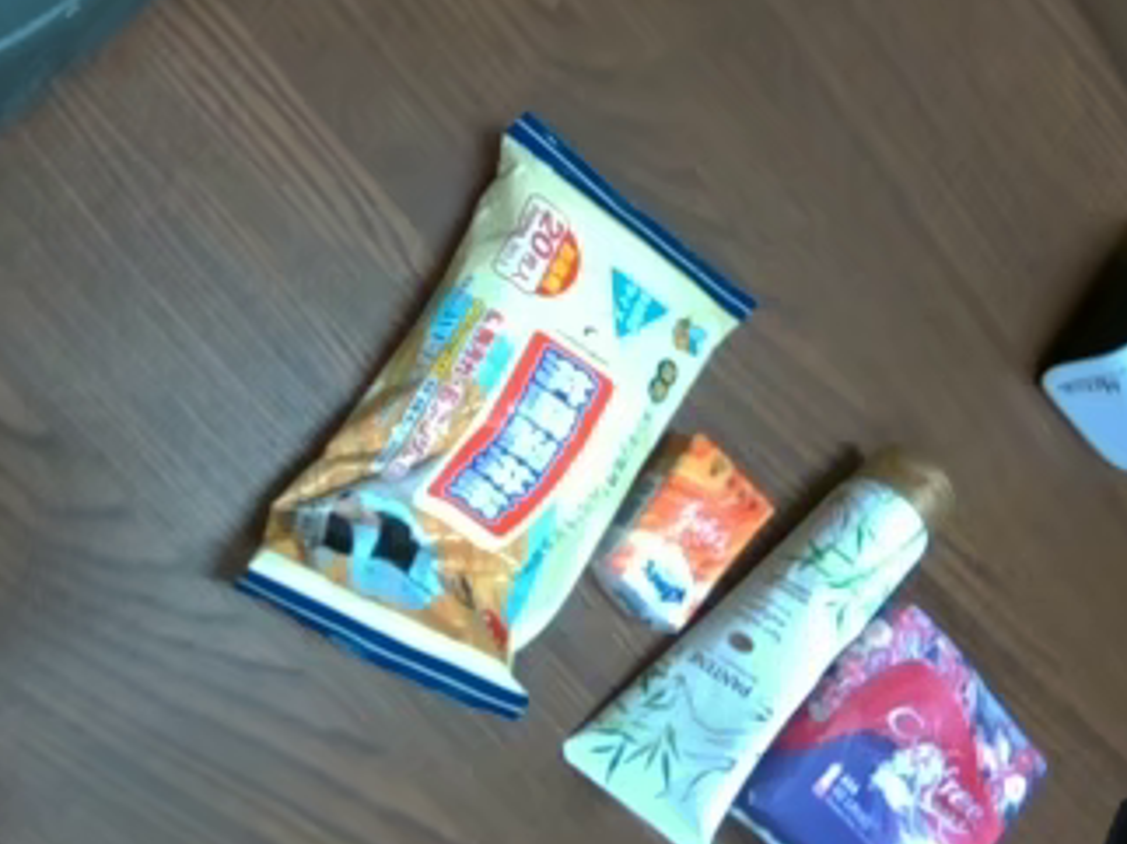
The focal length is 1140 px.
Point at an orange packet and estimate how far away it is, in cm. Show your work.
Position in the image: (687, 527)
Endpoints: (621, 603), (732, 463)
Apparent size = √((732 − 621)² + (603 − 463)²) = 179 px
Real size ≈ 8.0 cm
Depth = focal length × real size ÷ apparent size = 1140 × 8.0 ÷ 179 = 50.9 cm
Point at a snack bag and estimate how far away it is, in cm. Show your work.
Position in the image: (439, 523)
Endpoints: (370, 656), (628, 203)
Apparent size = √((628 − 370)² + (656 − 203)²) = 521 px
Real size ≈ 21.6 cm
Depth = focal length × real size ÷ apparent size = 1140 × 21.6 ÷ 521 = 47.3 cm
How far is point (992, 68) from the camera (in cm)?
59.1
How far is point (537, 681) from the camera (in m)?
0.503
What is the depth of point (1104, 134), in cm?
62.2
